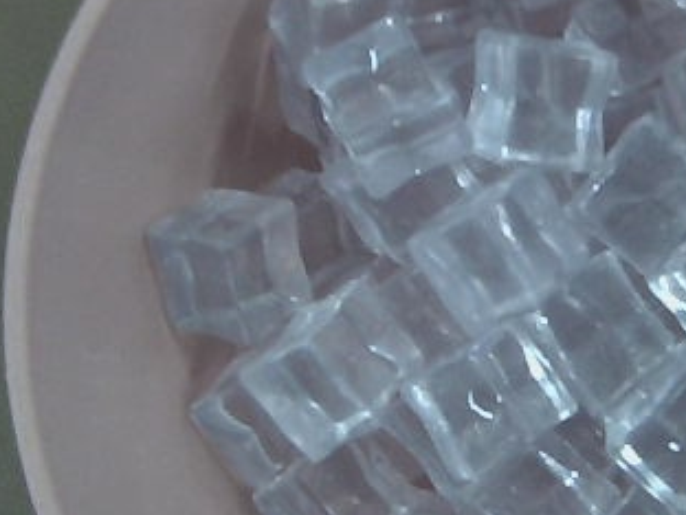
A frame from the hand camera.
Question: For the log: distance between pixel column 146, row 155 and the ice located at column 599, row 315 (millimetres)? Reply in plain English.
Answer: The straight-line distance between pixel column 146, row 155 and the ice located at column 599, row 315 is 85 mm.

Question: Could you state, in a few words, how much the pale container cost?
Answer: Cannot tell from the photo.

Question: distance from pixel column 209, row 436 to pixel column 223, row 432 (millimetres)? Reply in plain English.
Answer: The segment joining pixel column 209, row 436 and pixel column 223, row 432 has a length of 3 mm.

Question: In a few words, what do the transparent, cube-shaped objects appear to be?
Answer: Ice cubes, real or imitation.

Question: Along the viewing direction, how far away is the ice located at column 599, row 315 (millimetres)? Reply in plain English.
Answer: The image puts the ice located at column 599, row 315 at a depth of 183 mm.

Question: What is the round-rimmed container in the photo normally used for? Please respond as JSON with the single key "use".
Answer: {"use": "holding items or food"}

